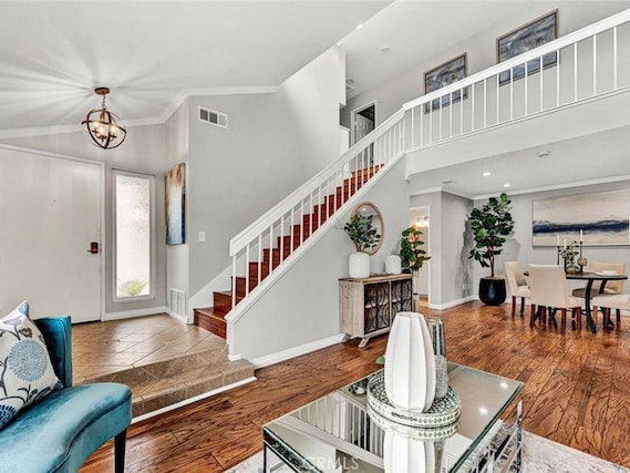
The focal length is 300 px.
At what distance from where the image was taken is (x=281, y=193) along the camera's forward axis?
4.61 m

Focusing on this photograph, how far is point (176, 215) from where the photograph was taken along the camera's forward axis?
3.87 meters

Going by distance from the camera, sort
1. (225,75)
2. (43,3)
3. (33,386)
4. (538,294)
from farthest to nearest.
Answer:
1. (538,294)
2. (225,75)
3. (43,3)
4. (33,386)

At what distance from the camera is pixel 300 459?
1.13 metres

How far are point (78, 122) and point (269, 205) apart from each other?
8.19ft

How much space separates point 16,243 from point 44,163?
957mm

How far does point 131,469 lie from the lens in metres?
1.60

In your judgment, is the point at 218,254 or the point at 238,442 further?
the point at 218,254

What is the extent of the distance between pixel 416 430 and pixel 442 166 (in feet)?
12.7

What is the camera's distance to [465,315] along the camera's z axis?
5252mm

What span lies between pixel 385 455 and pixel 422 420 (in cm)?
20

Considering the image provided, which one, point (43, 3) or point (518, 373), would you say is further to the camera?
point (518, 373)

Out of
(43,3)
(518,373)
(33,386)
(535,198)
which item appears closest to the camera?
(33,386)

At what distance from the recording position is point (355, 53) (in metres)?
6.17

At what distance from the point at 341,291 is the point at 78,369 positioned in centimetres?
255

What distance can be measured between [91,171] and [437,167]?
4.65 metres

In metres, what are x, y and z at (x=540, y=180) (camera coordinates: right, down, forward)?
(3.93, -0.98, 5.27)

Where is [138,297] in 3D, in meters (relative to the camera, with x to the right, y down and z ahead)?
(-2.41, 0.83, 4.09)

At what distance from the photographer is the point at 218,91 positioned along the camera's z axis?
3.92 meters

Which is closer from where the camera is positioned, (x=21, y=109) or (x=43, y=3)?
(x=43, y=3)

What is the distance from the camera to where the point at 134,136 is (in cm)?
410

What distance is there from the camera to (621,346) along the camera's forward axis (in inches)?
139

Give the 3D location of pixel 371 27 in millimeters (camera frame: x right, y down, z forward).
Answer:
(1020, -3791, 5455)
